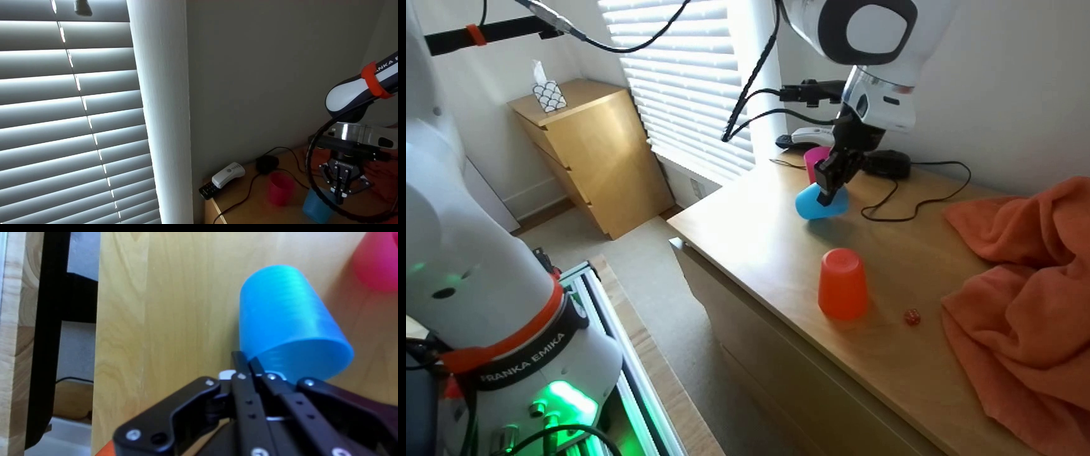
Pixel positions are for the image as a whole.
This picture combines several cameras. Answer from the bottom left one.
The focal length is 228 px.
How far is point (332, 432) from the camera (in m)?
0.077
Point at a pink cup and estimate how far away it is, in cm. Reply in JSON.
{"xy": [377, 265], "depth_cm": 17.3}
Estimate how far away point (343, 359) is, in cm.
14.7
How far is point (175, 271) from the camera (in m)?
0.252
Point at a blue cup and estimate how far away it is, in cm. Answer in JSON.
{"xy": [280, 303], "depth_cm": 15.3}
